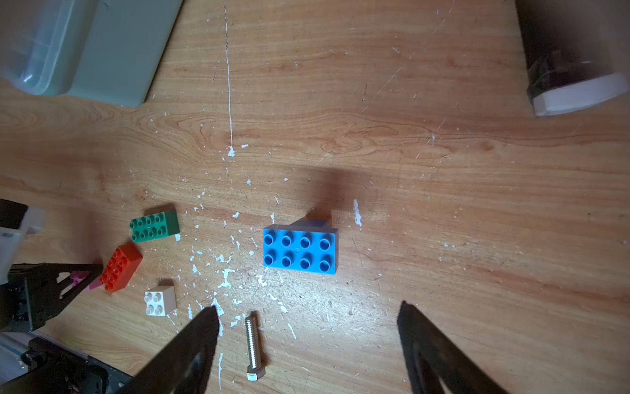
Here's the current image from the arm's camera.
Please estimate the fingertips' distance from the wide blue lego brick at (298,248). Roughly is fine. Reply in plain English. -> From the end effector fingertips to the wide blue lego brick at (298,248) it is 9 cm.
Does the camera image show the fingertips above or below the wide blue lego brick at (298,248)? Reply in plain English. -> The fingertips appear below the wide blue lego brick at (298,248) in the camera image.
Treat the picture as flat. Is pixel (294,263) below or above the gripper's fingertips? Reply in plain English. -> Pixel (294,263) appears above the gripper's fingertips in the picture.
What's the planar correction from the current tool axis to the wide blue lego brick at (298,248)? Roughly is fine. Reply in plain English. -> In the gripper frame, pointing the fingers straight at the wide blue lego brick at (298,248) calls for a shift of 1 cm to the left and 3 cm down.
